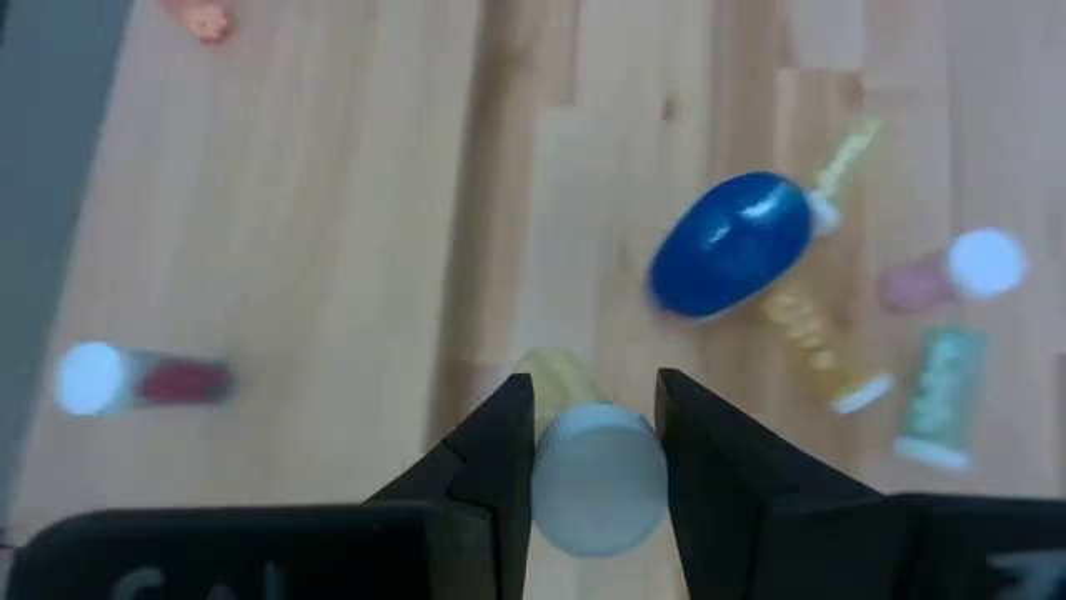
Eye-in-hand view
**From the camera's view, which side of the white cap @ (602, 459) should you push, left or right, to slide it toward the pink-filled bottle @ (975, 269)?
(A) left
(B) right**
(A)

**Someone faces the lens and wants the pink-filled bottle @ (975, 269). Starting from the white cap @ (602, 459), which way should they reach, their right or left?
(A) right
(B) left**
(B)

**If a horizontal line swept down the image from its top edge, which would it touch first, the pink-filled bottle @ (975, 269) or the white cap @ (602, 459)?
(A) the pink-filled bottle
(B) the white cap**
(A)

